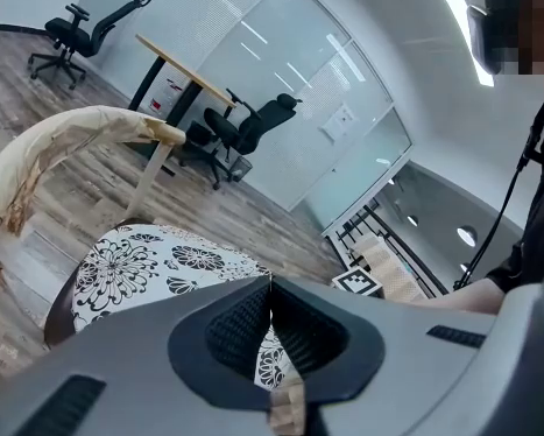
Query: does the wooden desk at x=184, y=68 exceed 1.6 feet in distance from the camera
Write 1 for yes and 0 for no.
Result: 1
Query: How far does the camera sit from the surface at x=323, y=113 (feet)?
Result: ~6.5 feet
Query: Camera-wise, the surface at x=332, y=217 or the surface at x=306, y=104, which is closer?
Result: the surface at x=306, y=104
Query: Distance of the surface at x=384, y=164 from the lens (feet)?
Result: ~8.6 feet
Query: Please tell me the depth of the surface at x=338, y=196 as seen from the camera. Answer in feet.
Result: ~9.3 feet
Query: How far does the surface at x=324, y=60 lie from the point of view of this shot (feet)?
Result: ~5.2 feet
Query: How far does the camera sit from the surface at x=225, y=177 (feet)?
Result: ~6.6 feet
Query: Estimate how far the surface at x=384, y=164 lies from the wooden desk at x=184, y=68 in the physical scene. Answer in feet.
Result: ~10.2 feet
